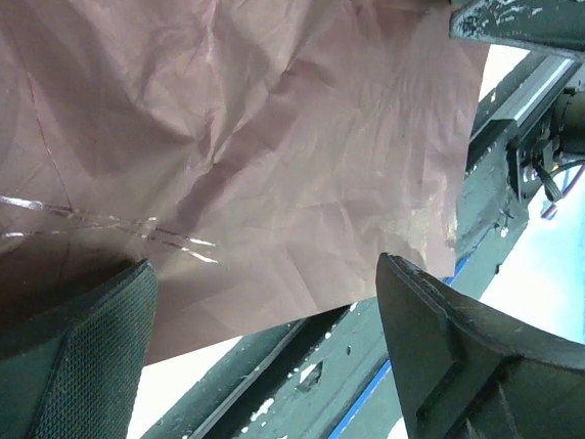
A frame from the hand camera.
Find the distance between the point at x=383, y=127 and the camera. Use centimeters. Format: JSON
Answer: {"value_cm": 21.9}
Tell me the distance between the camera and the point at x=89, y=64. Use centimeters. Format: JSON
Answer: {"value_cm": 12.1}
Is the distance from the camera to the point at x=513, y=216 greater than the distance to the point at x=263, y=232? Format: JSON
Answer: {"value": true}
is the camera less than 10 centimeters away from the point at x=489, y=42
Format: JSON
Answer: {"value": false}
Of the point at x=560, y=289 and the point at x=573, y=115, which is a longer way from the camera? Format: JSON
Answer: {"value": "point at x=560, y=289"}
Please determine how far apart the point at x=89, y=64 and the point at x=263, y=232 are. Use centimeters. Format: JSON
Answer: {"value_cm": 9.0}
